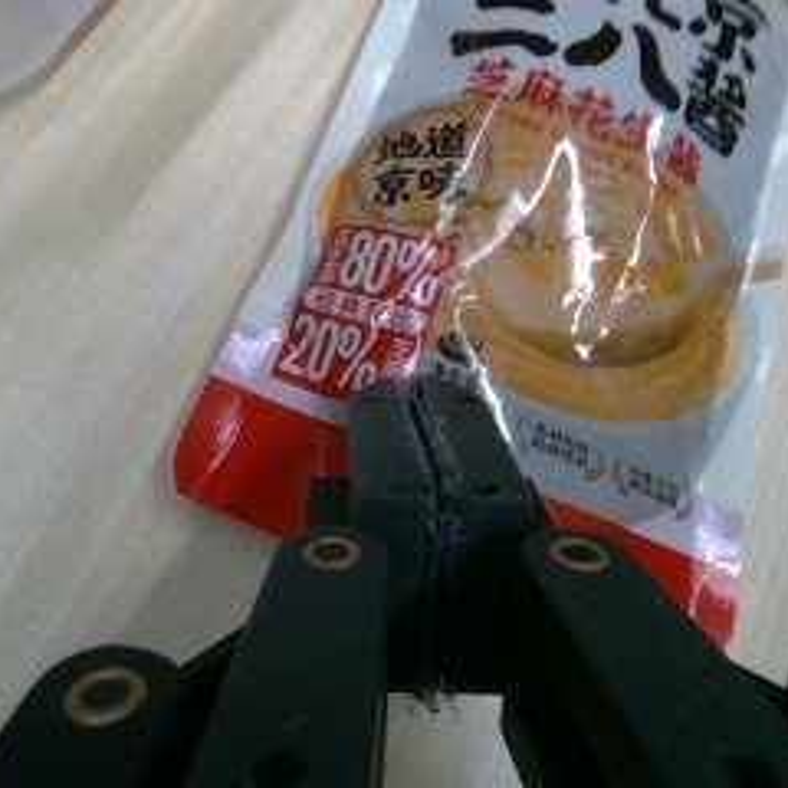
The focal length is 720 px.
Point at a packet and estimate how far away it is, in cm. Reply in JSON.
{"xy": [530, 254], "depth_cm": 12.0}
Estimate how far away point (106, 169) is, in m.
0.135
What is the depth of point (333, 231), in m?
0.125
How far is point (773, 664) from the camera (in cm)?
12.0
